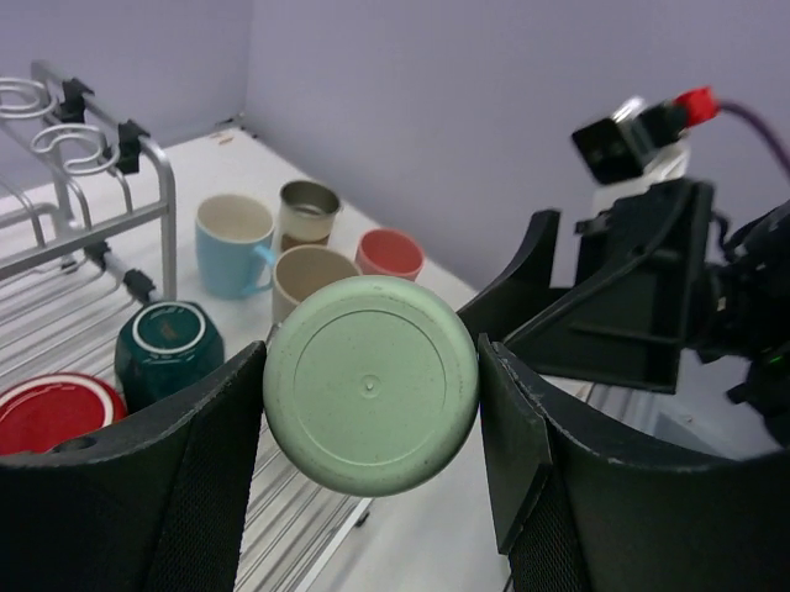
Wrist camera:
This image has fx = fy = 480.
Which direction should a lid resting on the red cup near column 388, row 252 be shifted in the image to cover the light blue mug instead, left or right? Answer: Left.
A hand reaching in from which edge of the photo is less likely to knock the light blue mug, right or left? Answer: Right.
